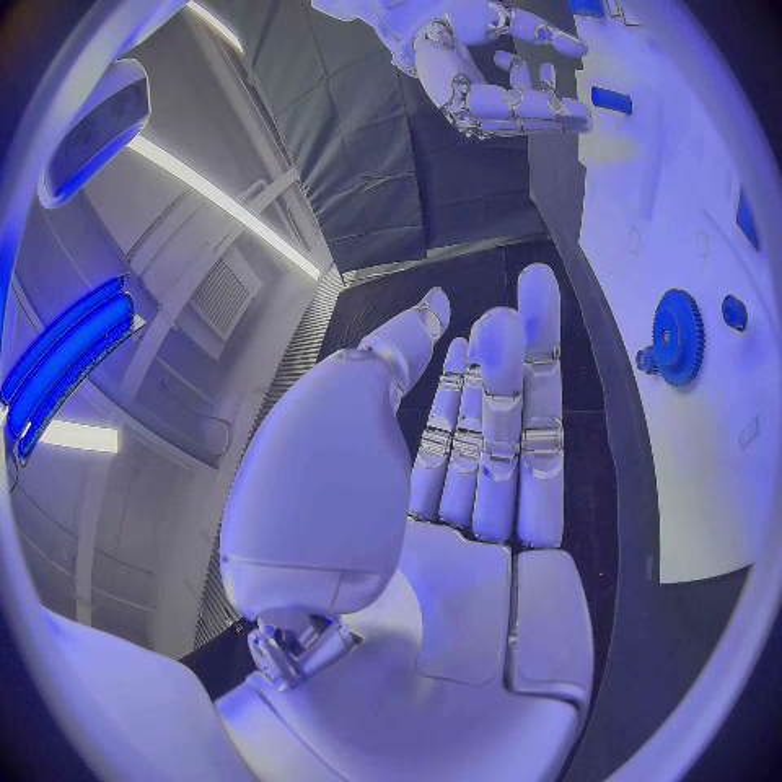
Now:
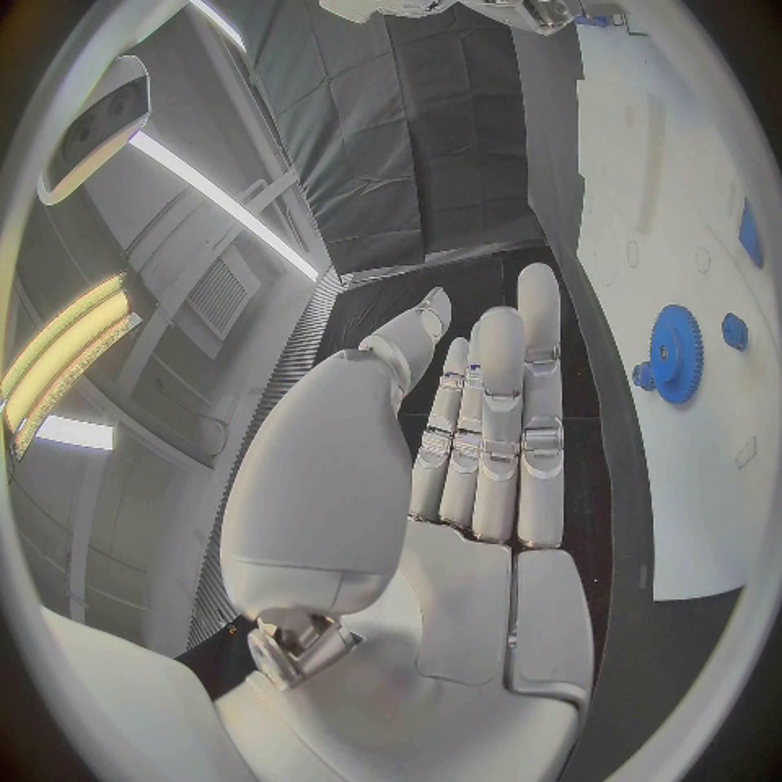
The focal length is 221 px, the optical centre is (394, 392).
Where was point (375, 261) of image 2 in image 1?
[377, 258]
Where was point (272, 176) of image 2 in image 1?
[272, 176]
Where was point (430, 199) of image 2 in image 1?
[431, 195]
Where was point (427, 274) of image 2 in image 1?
[429, 270]
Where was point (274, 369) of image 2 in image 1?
[277, 368]
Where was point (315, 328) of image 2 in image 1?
[317, 326]
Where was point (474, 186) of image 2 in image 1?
[475, 180]
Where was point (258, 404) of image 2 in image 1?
[262, 404]
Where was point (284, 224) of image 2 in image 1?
[285, 223]
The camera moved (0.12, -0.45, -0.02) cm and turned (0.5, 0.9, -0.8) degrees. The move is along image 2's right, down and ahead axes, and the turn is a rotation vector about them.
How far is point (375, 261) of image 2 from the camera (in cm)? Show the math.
In image 1: (377, 258)
Lens distortion: too large to triangulate
Estimated depth ≈ 131.5 cm
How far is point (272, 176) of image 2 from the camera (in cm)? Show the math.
In image 1: (272, 176)
Lens distortion: too large to triangulate
Estimated depth ≈ 194.3 cm
